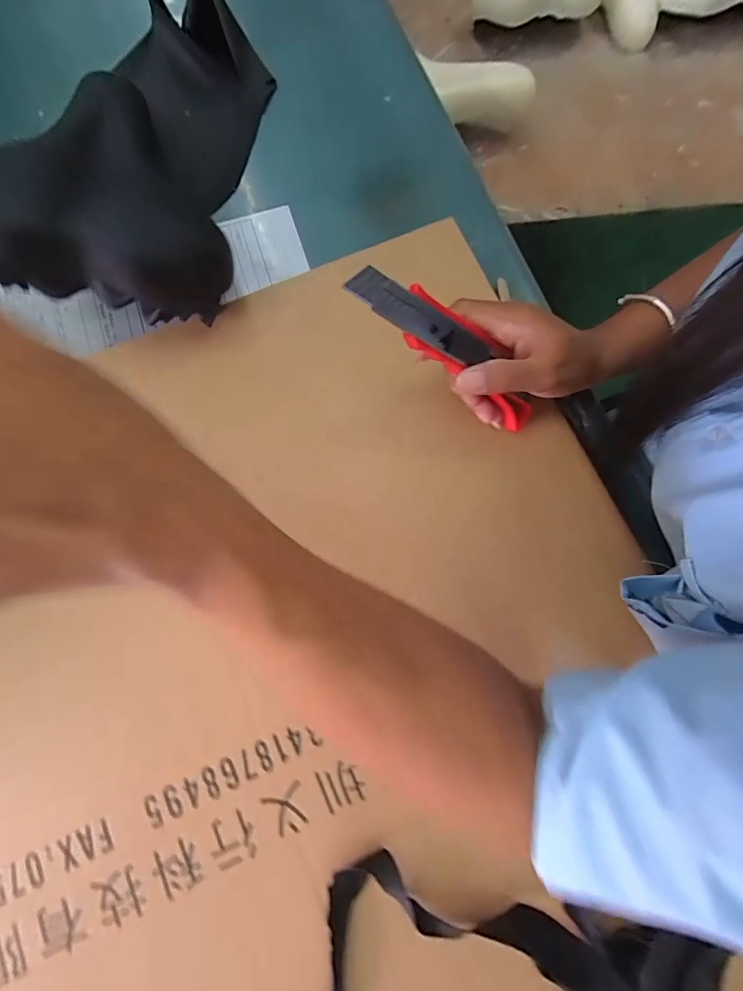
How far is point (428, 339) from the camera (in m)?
0.26
